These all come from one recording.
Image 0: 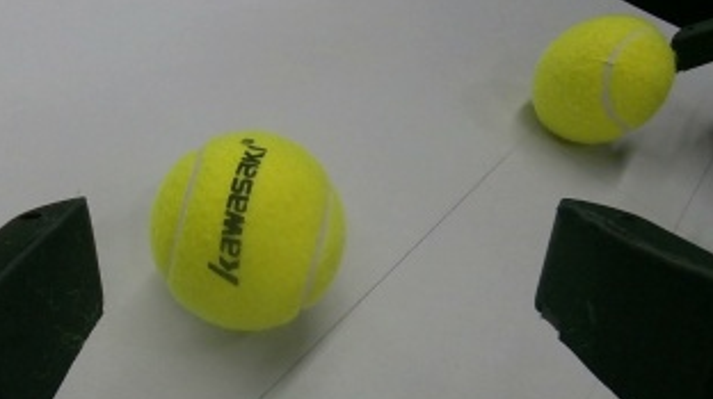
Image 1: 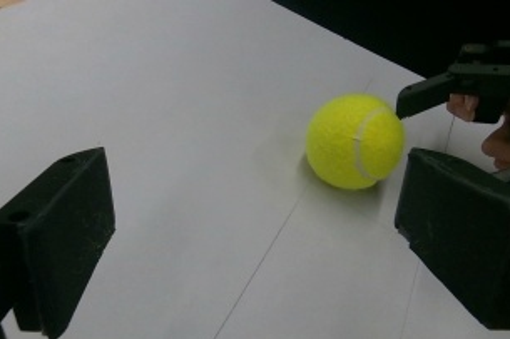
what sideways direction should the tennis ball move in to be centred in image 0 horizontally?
Right.
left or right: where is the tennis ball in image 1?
Right.
